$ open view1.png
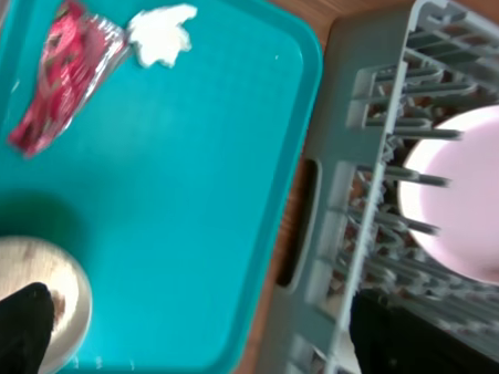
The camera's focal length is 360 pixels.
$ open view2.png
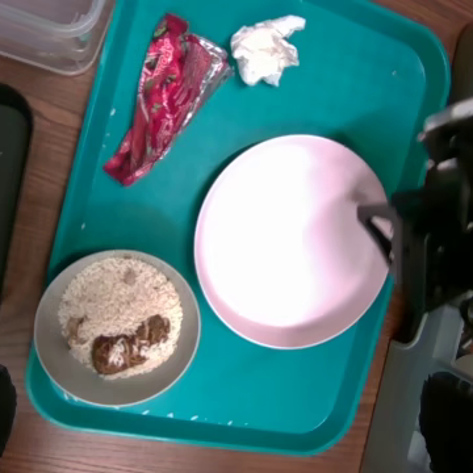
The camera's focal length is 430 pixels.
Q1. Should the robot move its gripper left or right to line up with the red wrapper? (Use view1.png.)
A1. left

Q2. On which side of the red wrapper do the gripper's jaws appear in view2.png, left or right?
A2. right

